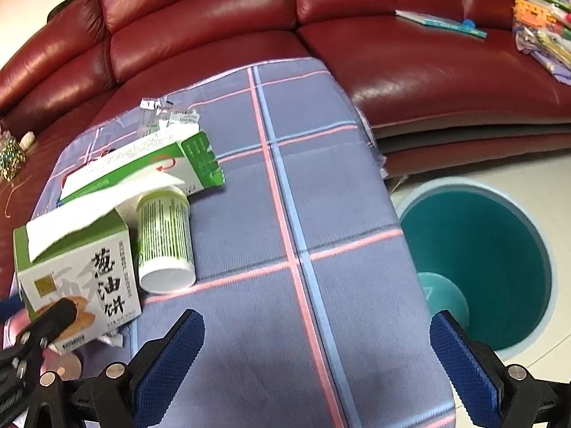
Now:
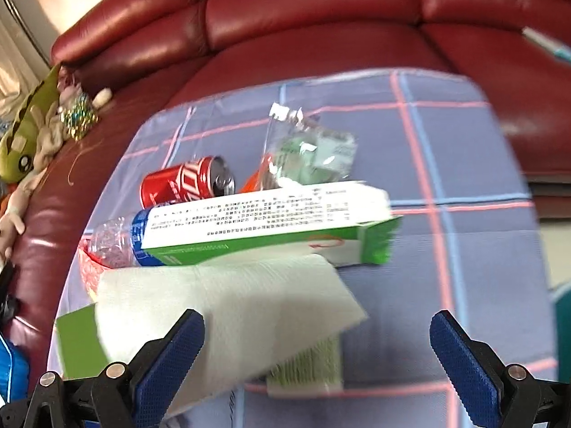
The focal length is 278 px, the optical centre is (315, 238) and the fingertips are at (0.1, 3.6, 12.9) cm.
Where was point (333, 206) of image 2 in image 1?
[164, 137]
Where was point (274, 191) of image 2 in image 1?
[134, 143]
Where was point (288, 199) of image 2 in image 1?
[141, 143]
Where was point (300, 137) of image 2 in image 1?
[160, 116]
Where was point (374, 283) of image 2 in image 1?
[221, 202]
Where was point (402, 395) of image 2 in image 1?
[251, 277]
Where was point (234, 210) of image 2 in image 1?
[112, 158]
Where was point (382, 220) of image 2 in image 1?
[191, 135]
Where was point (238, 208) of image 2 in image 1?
[114, 156]
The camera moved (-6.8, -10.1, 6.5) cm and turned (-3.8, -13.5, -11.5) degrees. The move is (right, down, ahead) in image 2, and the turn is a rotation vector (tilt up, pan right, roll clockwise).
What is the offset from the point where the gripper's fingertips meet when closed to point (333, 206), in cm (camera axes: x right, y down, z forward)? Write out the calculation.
Same point in image 1: (164, 137)
Lens distortion: too large to triangulate
Estimated depth ≈ 15.3 cm
Right of the camera = (x - centre x) * depth / focal length = (333 - 315) * 15.3 / 278 = 1.0 cm
Down from the camera = (y - centre y) * depth / focal length = (206 - 238) * 15.3 / 278 = -1.8 cm
From the fingertips = (right, down, depth) - fingertips = (1.0, -1.8, 15.3) - (0.1, 3.6, 12.9) = (0.9, -5.4, 2.4) cm
Is that point where the fingertips would close? no
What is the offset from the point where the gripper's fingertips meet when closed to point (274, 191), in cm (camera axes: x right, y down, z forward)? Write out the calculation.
Same point in image 1: (134, 143)
Lens distortion: too large to triangulate
Estimated depth ≈ 16.4 cm
Right of the camera = (x - centre x) * depth / focal length = (274 - 315) * 16.4 / 278 = -2.4 cm
Down from the camera = (y - centre y) * depth / focal length = (191 - 238) * 16.4 / 278 = -2.8 cm
From the fingertips = (right, down, depth) - fingertips = (-2.4, -2.8, 16.4) - (0.1, 3.6, 12.9) = (-2.5, -6.4, 3.5) cm
Is that point where the fingertips would close? no
